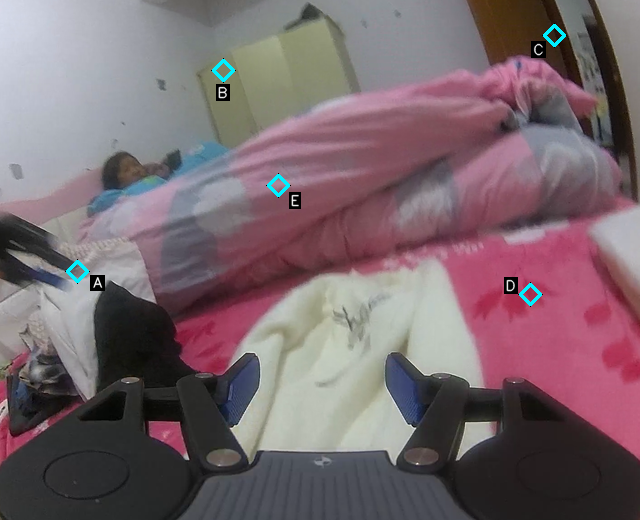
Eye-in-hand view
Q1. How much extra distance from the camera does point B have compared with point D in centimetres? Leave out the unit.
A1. 172

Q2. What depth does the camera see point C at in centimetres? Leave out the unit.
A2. 164

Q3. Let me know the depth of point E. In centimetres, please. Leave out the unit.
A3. 63

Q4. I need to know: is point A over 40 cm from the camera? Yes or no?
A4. Yes

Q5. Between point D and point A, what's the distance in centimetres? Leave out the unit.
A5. 80

